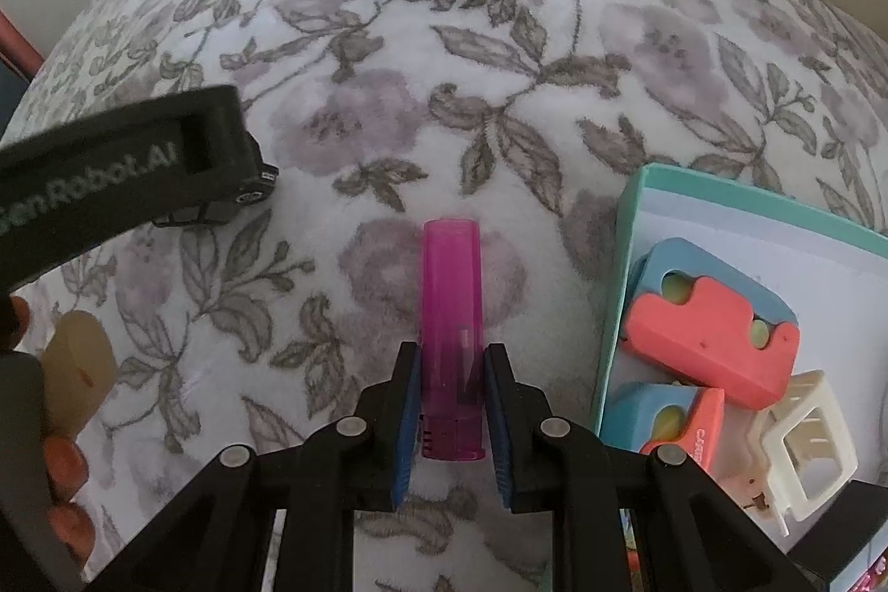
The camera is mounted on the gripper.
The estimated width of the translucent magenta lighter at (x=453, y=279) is 0.8 in.
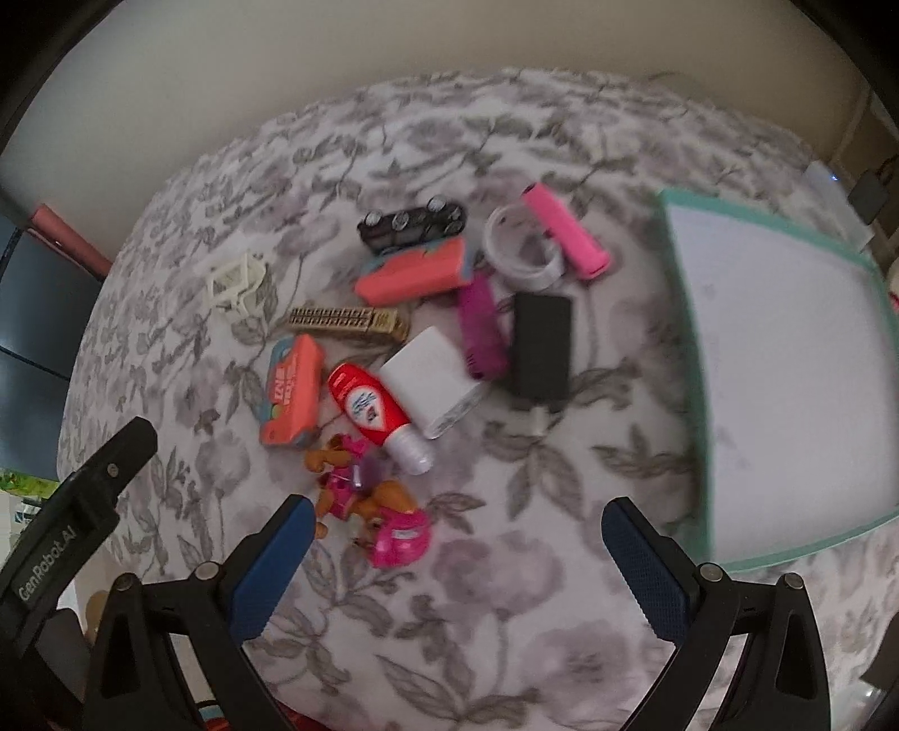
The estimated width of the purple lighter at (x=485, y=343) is 0.7 in.
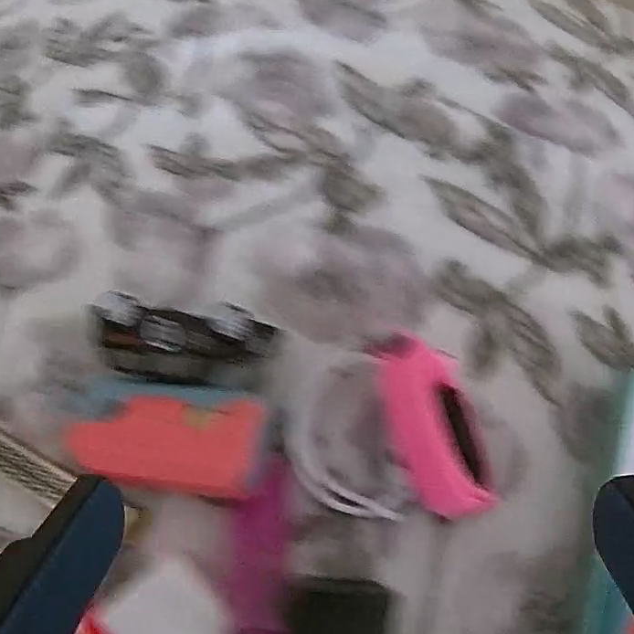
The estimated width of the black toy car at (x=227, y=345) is 1.1 in.
